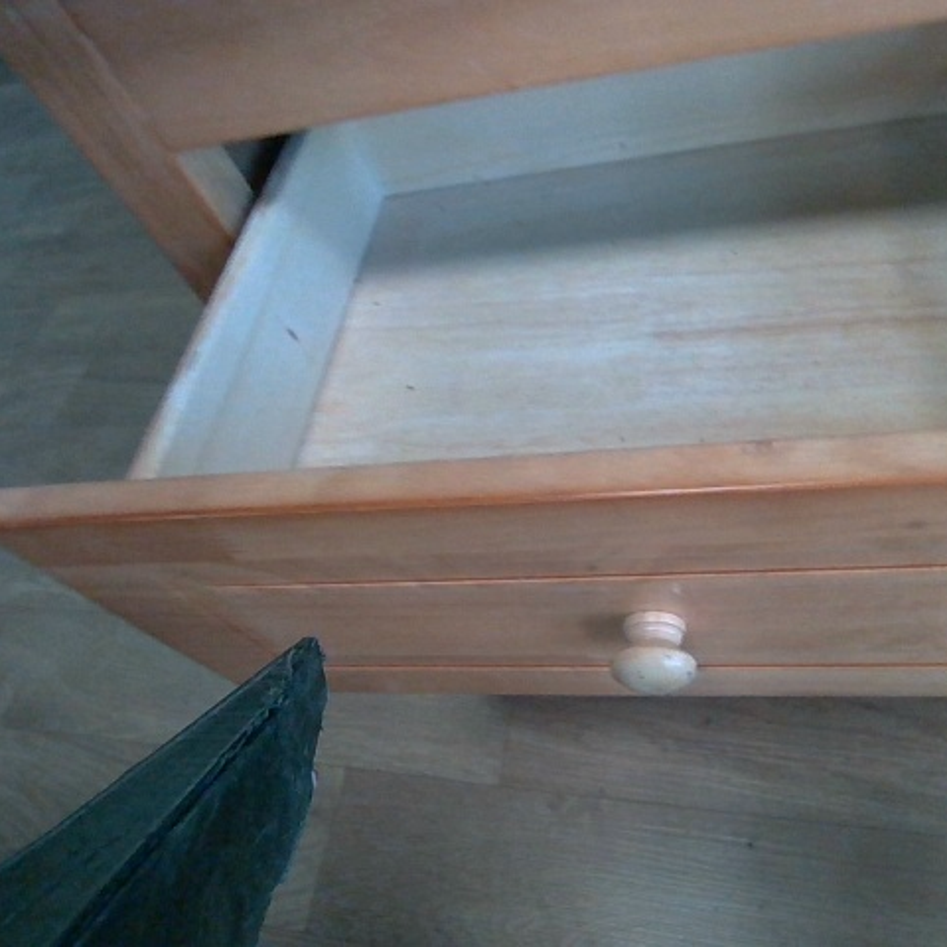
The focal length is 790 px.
The round wooden knob is positioned to the gripper's right.
The distance between the lens and the round wooden knob is 8.5 in.
In the wrist camera frame, the gripper points at the round wooden knob by going down.
